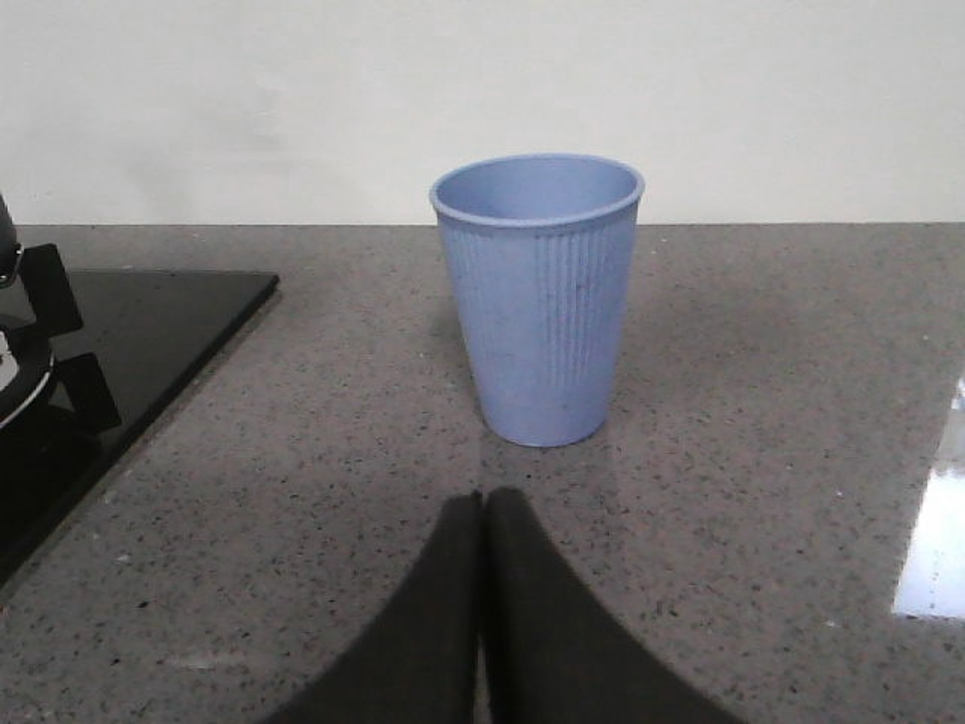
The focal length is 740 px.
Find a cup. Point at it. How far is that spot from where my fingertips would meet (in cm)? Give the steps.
Where the fingertips would meet: pixel (492, 546), depth ≈ 11.7 cm
Cup: pixel (537, 227), depth ≈ 24.7 cm
Ahead = object depth − fingertip depth = 24.7 − 11.7 = 13.0 cm
Right of the fingertips ≈ 1.6 cm
Down from the fingertips ≈ -7.2 cm
Total distance = √(ahead² + right² + down²) = √(13.0² + 1.6² + (-7.2)²) = 14.9 cm
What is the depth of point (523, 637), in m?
0.07
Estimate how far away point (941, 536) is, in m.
0.26
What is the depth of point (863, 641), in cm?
22.5
